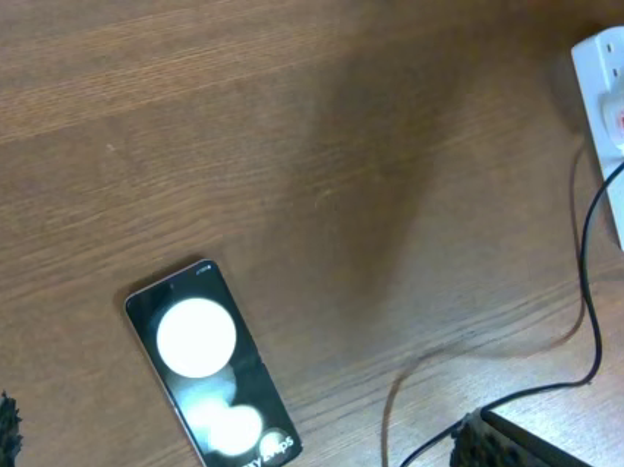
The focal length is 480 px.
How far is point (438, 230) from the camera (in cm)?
40.0
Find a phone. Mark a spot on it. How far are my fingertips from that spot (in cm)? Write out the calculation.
Where the fingertips would meet: at (242, 432), depth ~ 9.5 cm
Phone: at (182, 312), depth ~ 33.3 cm
Ahead = object depth - fingertip depth = 33.3 - 9.5 = 23.8 cm
Right of the fingertips ~ -4.4 cm
Down from the fingertips ~ 0.0 cm
Distance = sqrt(ahead**2 + right**2 + down**2) = sqrt(23.8**2 + (-4.4)**2 + 0.0**2) = 24.2 cm
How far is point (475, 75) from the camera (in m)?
0.41
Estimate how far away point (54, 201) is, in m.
0.32
